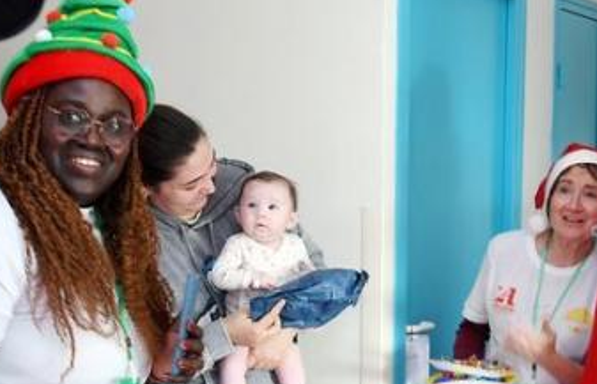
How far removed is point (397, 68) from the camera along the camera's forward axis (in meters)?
2.89

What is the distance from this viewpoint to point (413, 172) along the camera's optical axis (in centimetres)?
311

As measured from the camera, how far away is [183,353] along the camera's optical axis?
187 centimetres

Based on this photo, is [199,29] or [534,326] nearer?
[534,326]

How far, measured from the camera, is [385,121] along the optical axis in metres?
2.86

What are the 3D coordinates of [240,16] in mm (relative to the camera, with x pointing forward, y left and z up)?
(3071, 180, 544)

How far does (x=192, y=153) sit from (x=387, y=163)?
0.83 m

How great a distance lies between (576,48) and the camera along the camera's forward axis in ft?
13.1

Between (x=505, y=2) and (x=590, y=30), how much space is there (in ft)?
2.67

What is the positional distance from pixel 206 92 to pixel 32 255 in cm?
174

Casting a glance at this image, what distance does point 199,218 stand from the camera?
2431mm

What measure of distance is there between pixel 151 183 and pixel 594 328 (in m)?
1.07

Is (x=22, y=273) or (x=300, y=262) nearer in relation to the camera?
(x=22, y=273)

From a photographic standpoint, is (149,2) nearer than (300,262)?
No

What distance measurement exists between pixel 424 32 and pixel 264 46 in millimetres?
507

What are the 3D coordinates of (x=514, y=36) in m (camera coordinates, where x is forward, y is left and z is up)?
(3.49, -0.78, 0.56)

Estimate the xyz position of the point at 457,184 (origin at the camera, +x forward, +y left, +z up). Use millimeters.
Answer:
(3328, -544, 24)

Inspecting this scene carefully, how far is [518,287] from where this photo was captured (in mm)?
2558

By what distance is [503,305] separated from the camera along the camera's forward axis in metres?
2.57

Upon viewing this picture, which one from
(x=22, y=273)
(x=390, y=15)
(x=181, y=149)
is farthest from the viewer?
(x=390, y=15)

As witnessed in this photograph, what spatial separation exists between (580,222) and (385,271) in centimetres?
65

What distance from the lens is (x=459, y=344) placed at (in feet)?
8.98

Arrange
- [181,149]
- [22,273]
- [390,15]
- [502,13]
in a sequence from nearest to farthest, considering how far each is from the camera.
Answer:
1. [22,273]
2. [181,149]
3. [390,15]
4. [502,13]
